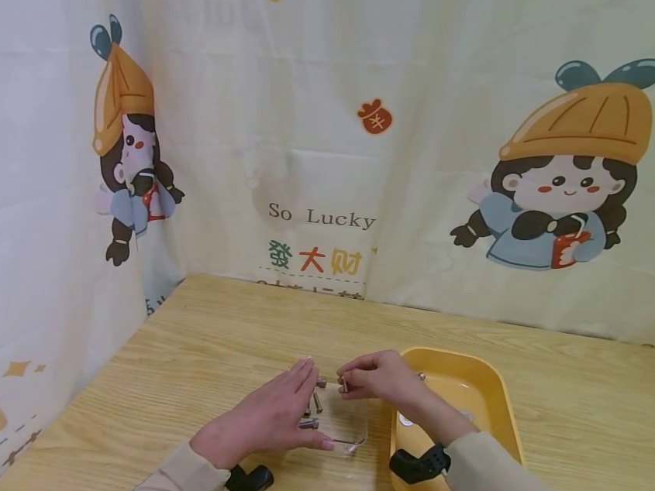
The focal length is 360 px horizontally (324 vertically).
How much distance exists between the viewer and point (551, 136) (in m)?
0.533

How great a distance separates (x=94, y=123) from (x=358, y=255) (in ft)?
1.619

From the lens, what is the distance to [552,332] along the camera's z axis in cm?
71.3

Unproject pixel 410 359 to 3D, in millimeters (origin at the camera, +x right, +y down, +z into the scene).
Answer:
(133, 203, 569)

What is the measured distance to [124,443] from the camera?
47.5cm

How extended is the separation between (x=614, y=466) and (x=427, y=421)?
1.061ft

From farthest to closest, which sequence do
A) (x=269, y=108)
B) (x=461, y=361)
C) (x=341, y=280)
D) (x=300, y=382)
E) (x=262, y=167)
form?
(x=341, y=280), (x=262, y=167), (x=269, y=108), (x=461, y=361), (x=300, y=382)

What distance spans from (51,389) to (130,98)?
0.484 m

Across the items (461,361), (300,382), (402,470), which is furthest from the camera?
(461,361)

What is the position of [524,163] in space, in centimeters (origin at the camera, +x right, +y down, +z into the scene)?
(31.4, -14.5, 56.9)

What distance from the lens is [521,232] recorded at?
620mm

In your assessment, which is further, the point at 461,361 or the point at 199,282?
the point at 199,282

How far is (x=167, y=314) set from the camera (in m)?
0.700

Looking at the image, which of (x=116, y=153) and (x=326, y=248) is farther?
(x=326, y=248)

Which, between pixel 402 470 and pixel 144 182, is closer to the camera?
pixel 402 470

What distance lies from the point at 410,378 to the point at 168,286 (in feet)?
1.940

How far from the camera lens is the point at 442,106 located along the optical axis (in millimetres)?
565

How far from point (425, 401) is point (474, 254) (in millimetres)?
371

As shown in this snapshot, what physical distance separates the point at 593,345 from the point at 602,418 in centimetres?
18.3

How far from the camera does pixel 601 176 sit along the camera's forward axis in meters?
0.558

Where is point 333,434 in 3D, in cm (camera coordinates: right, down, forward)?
(0.9, 30.3, 50.9)

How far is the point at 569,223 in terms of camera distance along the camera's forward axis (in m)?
0.602

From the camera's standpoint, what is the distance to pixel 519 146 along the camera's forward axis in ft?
1.825
